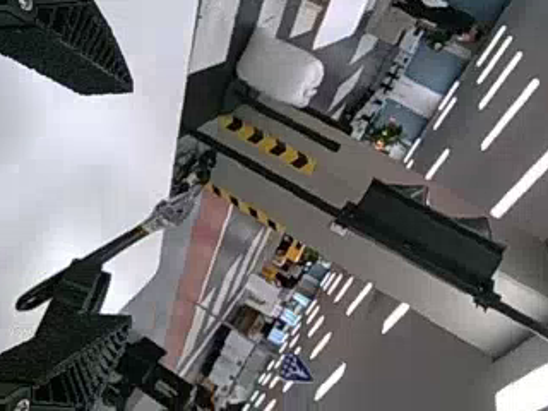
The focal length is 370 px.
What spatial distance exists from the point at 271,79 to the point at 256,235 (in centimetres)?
504.0

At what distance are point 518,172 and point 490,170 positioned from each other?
88.8 cm

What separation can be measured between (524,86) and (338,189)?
5095 millimetres

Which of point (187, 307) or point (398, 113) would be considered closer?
point (187, 307)

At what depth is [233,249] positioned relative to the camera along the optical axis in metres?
6.273

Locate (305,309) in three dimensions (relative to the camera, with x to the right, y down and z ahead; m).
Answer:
(0.986, 3.236, 11.611)

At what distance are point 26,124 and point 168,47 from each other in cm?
23.6

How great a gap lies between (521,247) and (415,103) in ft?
32.314

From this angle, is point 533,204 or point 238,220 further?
point 238,220

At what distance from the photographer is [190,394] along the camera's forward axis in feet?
5.390

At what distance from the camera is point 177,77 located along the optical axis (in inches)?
23.90

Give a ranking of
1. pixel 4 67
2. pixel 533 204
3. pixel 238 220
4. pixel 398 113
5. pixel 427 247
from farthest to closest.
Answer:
pixel 398 113, pixel 238 220, pixel 533 204, pixel 427 247, pixel 4 67

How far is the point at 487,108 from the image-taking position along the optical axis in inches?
290.56

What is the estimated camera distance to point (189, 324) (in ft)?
20.768

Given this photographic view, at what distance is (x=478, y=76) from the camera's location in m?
10.056

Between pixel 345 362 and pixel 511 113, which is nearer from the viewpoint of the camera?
pixel 511 113

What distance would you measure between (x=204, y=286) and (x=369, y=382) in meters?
2.786

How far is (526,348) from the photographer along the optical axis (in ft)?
8.400

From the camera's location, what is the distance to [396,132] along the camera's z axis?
1122.9 cm

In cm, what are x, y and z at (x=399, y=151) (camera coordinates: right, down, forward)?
(396.4, -170.6, 1170.3)

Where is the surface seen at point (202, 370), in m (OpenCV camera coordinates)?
(-1.889, 4.396, 9.843)

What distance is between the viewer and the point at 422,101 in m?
11.558

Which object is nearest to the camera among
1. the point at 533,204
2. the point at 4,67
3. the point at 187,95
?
the point at 4,67
